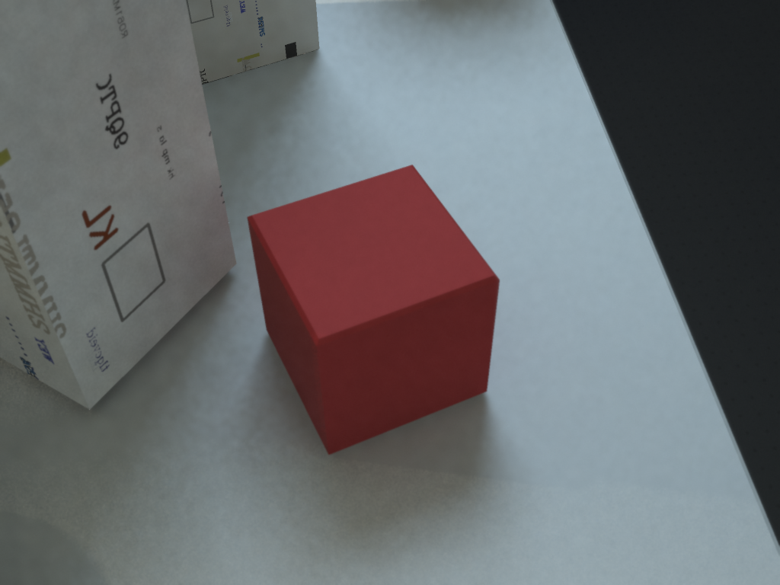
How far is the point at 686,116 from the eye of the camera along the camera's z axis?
4.946 ft

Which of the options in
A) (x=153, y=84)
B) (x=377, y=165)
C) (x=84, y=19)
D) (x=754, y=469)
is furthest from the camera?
(x=754, y=469)

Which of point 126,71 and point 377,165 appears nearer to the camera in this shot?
point 126,71

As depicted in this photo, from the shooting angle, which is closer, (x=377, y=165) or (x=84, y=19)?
(x=84, y=19)

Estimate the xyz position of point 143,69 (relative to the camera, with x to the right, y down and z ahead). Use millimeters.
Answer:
(-58, -52, 215)

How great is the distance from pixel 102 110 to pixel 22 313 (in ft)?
0.186

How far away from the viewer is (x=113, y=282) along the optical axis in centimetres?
23.6

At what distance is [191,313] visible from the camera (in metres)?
0.276

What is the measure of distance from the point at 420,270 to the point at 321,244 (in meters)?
0.026

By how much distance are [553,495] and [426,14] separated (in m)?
0.229

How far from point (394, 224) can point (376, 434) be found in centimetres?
5.7

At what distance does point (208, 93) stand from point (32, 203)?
160 mm

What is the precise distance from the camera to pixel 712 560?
221mm

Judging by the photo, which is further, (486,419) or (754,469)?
(754,469)

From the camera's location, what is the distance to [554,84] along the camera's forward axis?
352mm

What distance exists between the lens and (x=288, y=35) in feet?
1.173

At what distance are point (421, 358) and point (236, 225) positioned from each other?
10.0cm

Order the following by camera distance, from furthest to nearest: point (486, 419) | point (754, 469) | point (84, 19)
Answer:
point (754, 469) → point (486, 419) → point (84, 19)

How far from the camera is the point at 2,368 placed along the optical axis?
26.3 cm

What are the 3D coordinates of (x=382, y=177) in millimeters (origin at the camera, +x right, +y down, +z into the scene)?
(-2, -31, 245)

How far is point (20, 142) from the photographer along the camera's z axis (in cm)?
19.1

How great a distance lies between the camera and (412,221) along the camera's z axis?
233mm

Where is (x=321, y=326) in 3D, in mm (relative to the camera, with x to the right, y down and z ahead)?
(-16, 8, 210)
